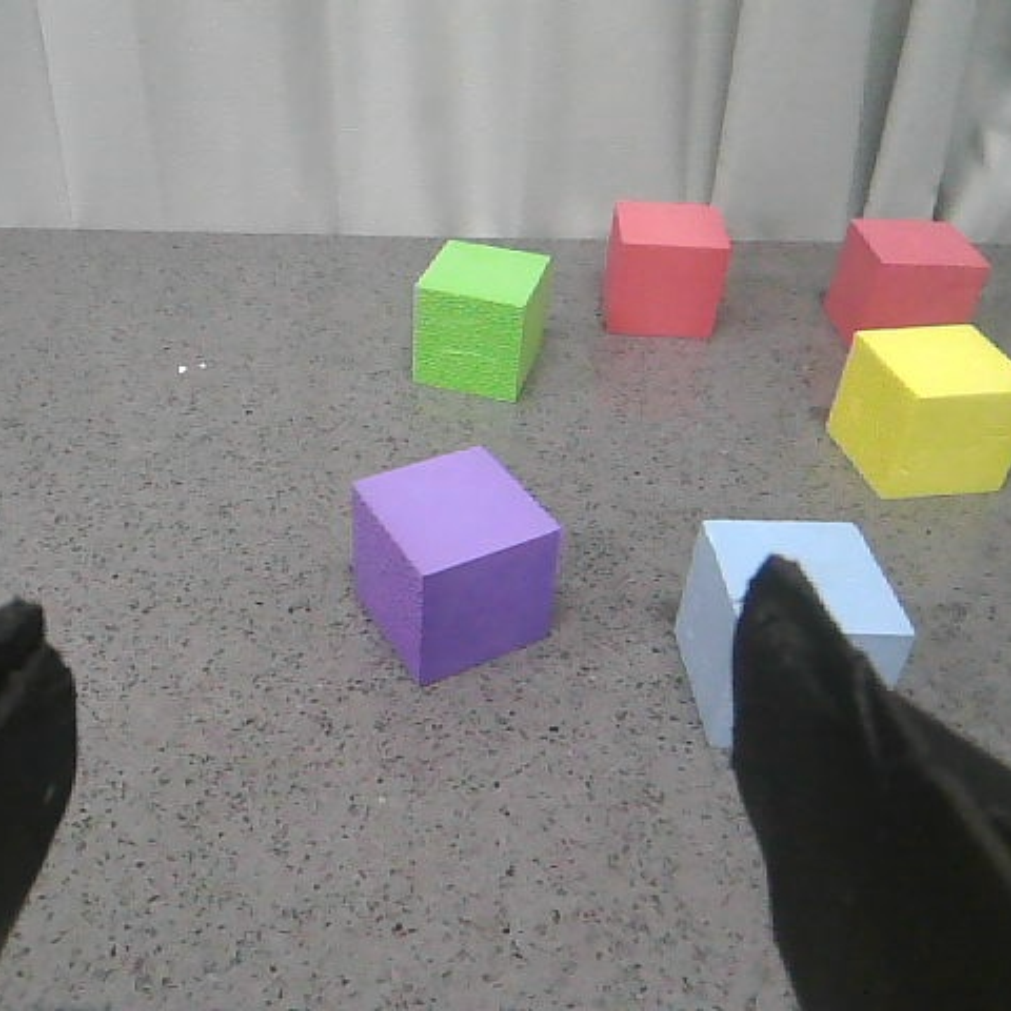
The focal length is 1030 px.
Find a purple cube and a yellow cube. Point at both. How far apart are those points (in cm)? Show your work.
Purple cube: pixel (456, 546), depth: about 37.8 cm
Yellow cube: pixel (934, 409), depth: about 47.1 cm
Difference in the image plane: about 22.5 cm
Depth difference = 47.1 - 37.8 = 9.3 cm
Straight-line distance = sqrt(difference in the image plane^2 + depth difference^2) = sqrt(22.5^2 + 9.3^2) = 24.3 cm
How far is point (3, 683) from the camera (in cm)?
8.8
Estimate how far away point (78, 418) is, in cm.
54.4
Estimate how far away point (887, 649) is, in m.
0.35
